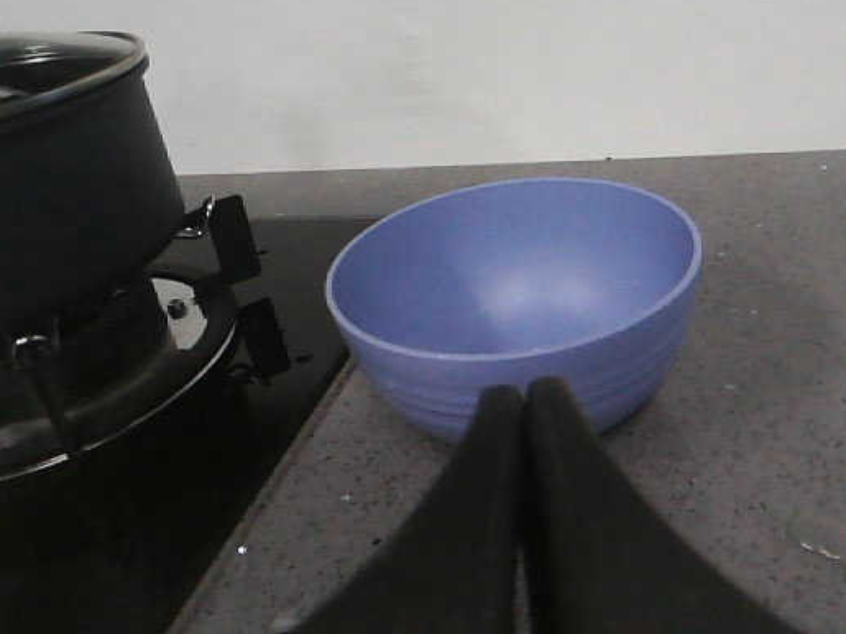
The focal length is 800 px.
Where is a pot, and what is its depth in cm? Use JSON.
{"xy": [73, 166], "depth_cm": 32.9}
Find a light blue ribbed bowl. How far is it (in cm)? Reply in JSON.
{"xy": [514, 299], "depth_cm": 39.3}
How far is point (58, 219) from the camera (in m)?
0.33
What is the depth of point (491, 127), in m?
0.61
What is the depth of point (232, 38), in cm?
61.1
